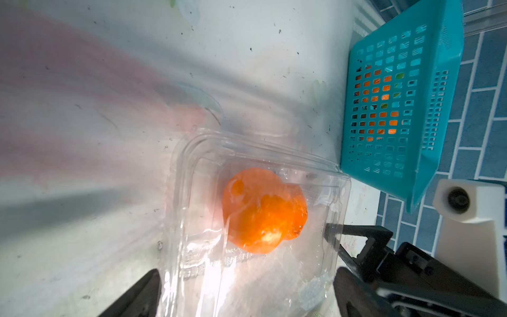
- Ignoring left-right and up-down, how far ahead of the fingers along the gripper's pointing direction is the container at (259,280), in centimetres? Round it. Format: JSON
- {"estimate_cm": 7}
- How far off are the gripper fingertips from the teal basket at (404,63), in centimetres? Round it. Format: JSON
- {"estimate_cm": 29}
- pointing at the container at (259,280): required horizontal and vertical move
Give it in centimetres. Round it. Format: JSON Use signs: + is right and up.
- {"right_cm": 1, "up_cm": -12}
